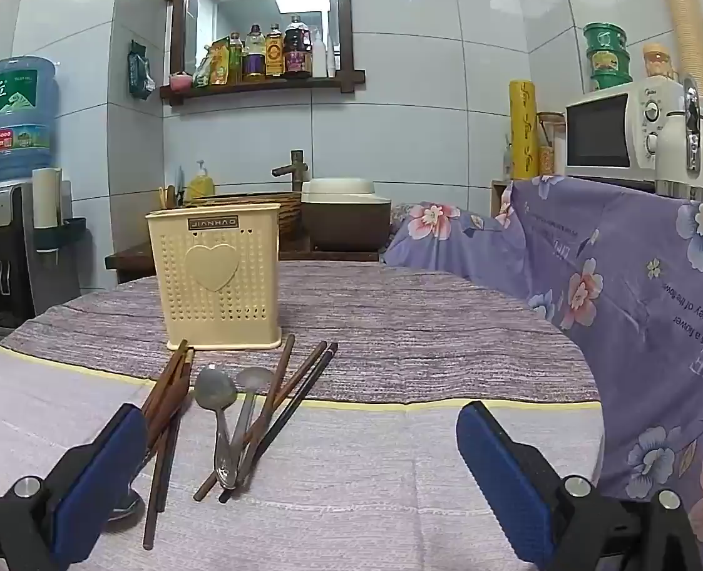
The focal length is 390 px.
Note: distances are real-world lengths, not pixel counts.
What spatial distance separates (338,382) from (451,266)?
2.160 ft

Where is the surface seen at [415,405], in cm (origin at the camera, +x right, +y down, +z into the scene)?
(5.6, 10.0, 31.2)

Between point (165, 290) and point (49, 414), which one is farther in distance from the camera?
point (165, 290)

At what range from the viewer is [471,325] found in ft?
1.570

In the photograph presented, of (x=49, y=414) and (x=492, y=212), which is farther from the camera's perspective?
(x=492, y=212)

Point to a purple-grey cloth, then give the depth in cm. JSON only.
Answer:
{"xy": [363, 518], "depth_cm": 19.2}

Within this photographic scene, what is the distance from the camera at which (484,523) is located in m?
0.182

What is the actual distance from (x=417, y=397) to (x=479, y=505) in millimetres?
133

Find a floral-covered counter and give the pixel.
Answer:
[676,318]

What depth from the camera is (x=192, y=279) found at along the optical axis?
383 mm

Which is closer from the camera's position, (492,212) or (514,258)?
(514,258)

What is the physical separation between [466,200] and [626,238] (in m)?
0.839

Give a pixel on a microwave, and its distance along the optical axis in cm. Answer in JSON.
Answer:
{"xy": [613, 133], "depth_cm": 75.4}

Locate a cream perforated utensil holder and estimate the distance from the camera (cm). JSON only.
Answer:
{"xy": [217, 275], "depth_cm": 38.4}

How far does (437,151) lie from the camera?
54.21 inches

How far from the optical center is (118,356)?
0.374 metres

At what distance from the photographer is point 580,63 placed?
943mm

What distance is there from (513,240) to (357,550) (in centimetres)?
101.5

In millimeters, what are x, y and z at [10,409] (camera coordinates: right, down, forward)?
(-317, 117, 242)

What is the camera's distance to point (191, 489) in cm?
20.5

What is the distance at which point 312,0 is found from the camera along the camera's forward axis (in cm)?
120.7
